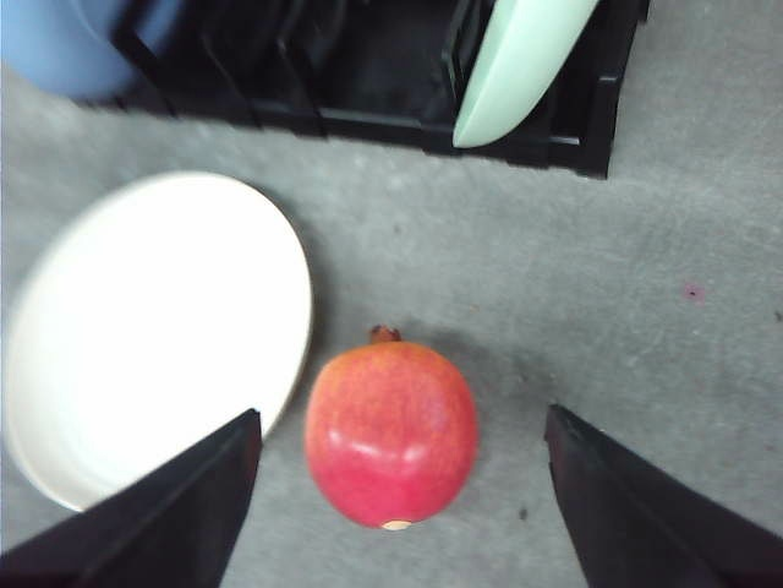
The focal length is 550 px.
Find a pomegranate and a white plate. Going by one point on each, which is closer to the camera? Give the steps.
Pomegranate: at (389, 428), depth ≈ 21.5 cm
White plate: at (162, 317), depth ≈ 34.8 cm
Comparison: 21.5 < 34.8
Closer to the camera: pomegranate
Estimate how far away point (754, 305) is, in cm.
26.2
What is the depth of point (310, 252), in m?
0.338
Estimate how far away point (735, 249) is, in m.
0.273
